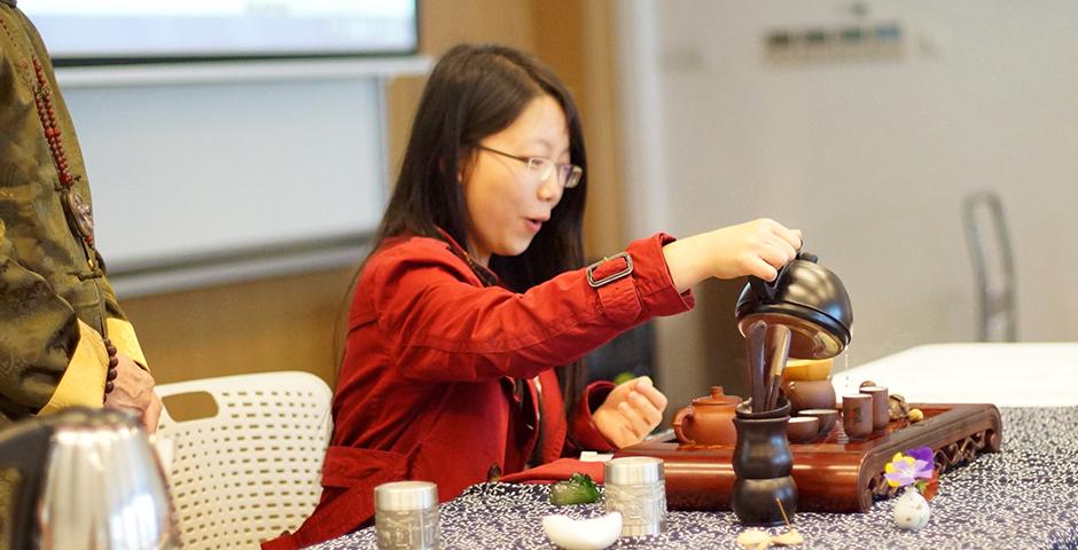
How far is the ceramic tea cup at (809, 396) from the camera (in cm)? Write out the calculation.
Opposite edges: (783, 394), (834, 390)
True size ≈ 5.6 cm
Size in pixels = √((834 − 783)² + (394 − 390)²) = 51 px
Focal length ≈ 2450 px
Distance from the camera = focal length × true size ÷ size in pixels = 2450 × 5.6 ÷ 51 = 269.0 cm
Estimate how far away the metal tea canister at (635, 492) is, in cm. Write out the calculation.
Opposite edges: (635, 456), (635, 537)
True size ≈ 8.0 cm
Size in pixels = 537 − 456 = 81 px
Distance from the camera = focal length × true size ÷ size in pixels = 2450 × 8.0 ÷ 81 = 242.0 cm
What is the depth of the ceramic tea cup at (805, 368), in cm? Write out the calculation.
Opposite edges: (784, 370), (833, 370)
True size ≈ 5.3 cm
Size in pixels = 833 − 784 = 49 px
Distance from the camera = focal length × true size ÷ size in pixels = 2450 × 5.3 ÷ 49 = 265.0 cm
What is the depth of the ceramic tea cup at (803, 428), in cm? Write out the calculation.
Opposite edges: (786, 430), (819, 430)
True size ≈ 3.5 cm
Size in pixels = 819 − 786 = 33 px
Distance from the camera = focal length × true size ÷ size in pixels = 2450 × 3.5 ÷ 33 = 259.8 cm
